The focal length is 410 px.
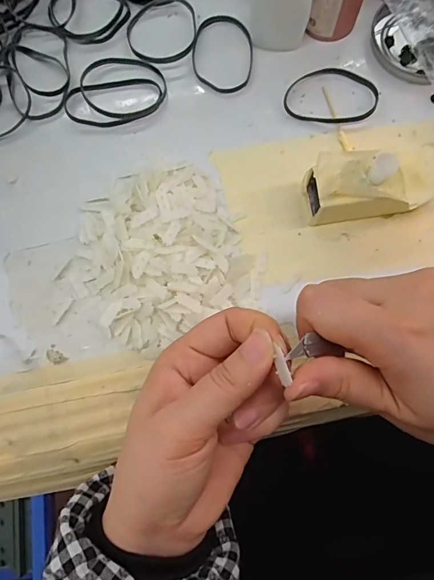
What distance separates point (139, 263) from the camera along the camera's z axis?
26.2 centimetres

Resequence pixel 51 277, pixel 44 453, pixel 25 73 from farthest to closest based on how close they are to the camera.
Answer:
1. pixel 25 73
2. pixel 51 277
3. pixel 44 453

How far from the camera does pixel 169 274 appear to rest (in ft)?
0.870

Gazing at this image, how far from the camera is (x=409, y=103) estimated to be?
30.8cm

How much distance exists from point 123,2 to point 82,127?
0.383ft

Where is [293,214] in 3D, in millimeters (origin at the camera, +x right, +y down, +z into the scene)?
(55, -54, 292)

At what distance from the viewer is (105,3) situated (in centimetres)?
33.0

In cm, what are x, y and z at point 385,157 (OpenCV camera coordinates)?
(10.3, -8.1, 24.8)

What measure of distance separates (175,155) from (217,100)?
5.6cm

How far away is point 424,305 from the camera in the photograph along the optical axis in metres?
0.169

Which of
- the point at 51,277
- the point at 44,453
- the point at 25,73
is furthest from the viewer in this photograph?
the point at 25,73

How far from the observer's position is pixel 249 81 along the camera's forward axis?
315 millimetres

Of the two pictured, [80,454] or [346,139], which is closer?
[80,454]

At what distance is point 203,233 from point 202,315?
5.6cm

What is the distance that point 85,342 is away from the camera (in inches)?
10.79

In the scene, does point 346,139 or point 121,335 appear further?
point 346,139

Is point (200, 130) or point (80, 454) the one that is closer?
point (80, 454)

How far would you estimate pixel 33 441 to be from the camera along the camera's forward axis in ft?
0.835

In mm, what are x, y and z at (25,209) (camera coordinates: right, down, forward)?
(-140, -59, 296)

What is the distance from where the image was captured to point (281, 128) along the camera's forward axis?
31.0cm

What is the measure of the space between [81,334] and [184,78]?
0.209m

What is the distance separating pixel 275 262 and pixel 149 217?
0.092m

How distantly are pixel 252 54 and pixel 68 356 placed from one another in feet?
0.881
